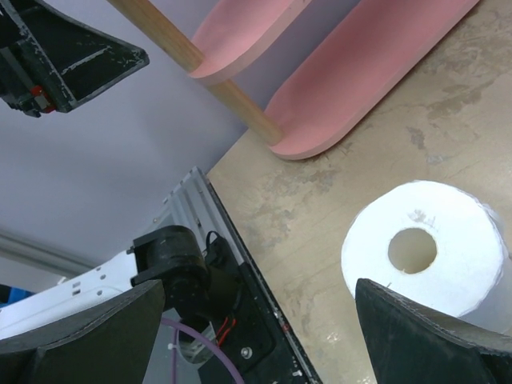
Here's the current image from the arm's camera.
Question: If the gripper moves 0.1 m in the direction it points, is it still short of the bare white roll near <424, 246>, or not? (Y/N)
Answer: N

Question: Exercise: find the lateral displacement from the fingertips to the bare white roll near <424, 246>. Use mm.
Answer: 123 mm right

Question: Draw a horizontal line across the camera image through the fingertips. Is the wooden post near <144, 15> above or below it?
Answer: above

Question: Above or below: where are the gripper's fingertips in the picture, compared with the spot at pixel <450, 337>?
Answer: above

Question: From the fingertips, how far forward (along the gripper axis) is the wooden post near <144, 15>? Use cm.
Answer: 31.5 cm

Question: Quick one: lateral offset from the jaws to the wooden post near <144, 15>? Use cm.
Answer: 11.8 cm left

